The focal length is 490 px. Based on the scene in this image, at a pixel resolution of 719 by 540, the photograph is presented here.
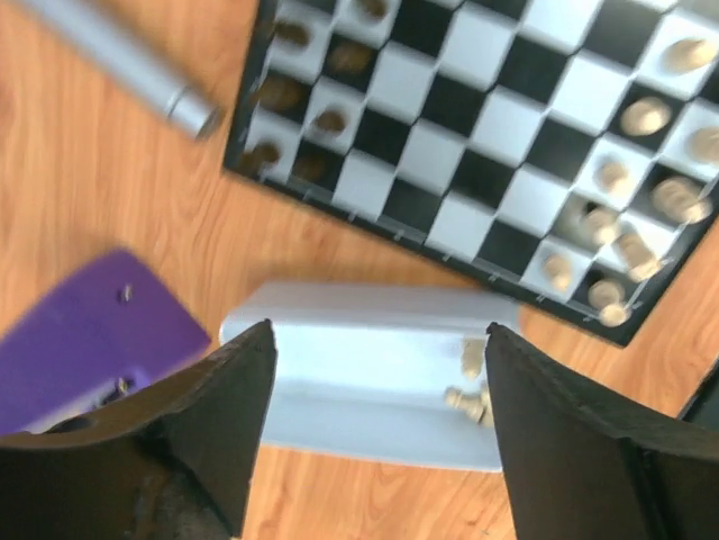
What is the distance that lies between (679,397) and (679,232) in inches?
4.84

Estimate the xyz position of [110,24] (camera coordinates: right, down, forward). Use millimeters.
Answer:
(-151, -149, 302)

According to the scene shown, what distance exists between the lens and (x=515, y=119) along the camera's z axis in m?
0.263

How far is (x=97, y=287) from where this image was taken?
13.86 inches

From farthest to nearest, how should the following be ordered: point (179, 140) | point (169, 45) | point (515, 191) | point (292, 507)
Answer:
1. point (292, 507)
2. point (179, 140)
3. point (169, 45)
4. point (515, 191)

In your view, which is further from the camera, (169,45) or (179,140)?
(179,140)

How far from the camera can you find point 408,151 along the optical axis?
0.286m

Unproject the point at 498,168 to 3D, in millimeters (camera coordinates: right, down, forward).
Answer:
(80, -58, 275)

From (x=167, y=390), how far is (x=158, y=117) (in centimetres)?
29.8

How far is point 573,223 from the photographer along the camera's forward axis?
0.899 ft

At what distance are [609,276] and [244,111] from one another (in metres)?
0.242

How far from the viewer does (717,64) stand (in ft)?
0.749

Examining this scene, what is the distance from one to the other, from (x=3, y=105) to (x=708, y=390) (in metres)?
0.537

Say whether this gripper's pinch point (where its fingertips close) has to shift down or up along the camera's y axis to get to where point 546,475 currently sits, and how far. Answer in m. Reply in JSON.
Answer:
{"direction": "down", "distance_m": 0.019}

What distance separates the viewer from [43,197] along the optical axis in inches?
15.53

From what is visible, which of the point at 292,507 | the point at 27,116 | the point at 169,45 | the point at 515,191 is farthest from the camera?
the point at 292,507

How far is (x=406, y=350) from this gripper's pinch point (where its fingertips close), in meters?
0.210

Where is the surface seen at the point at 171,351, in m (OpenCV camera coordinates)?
(-0.139, 0.061, 0.367)

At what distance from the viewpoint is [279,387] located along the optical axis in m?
0.399

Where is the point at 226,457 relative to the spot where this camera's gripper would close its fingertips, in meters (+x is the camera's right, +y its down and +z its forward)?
(-0.033, 0.018, -0.053)

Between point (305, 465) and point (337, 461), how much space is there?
0.031m

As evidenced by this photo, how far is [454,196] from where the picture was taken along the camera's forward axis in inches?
11.34

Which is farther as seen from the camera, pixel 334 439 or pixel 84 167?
pixel 84 167

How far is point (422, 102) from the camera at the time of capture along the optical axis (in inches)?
10.78

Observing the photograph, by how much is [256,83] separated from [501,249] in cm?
17.8

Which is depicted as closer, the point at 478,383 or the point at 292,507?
the point at 478,383

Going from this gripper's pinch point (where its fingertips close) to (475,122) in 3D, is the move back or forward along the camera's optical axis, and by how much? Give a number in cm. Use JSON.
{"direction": "forward", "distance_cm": 12.0}
